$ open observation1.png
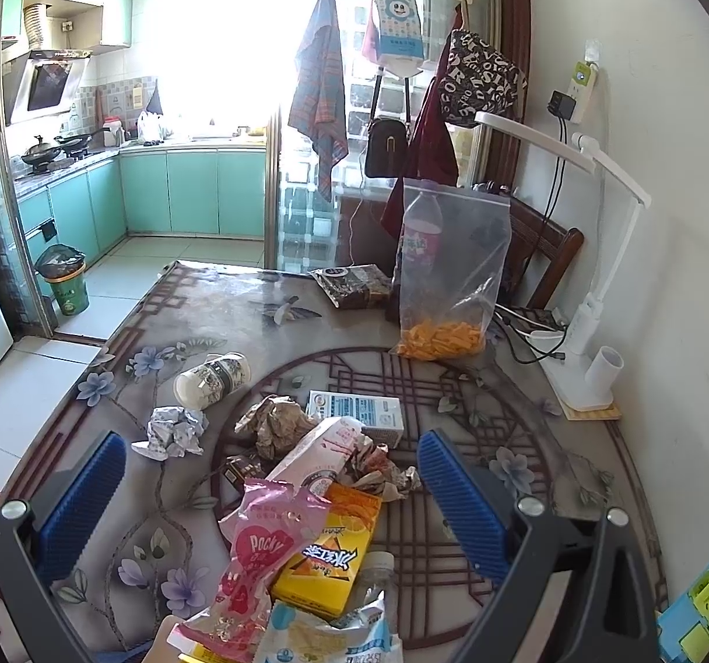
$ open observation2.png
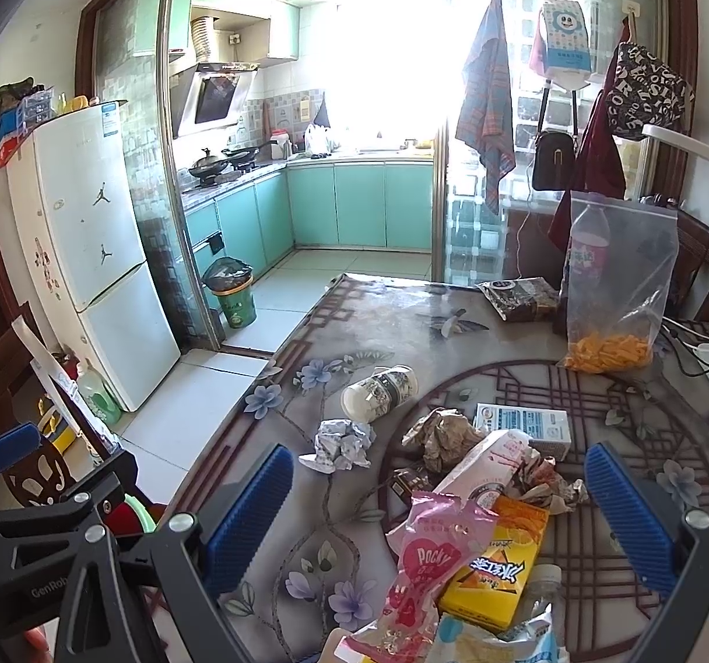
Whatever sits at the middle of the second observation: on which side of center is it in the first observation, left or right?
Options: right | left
left
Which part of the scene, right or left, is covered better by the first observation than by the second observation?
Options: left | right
right
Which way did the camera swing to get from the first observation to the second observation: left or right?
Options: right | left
left
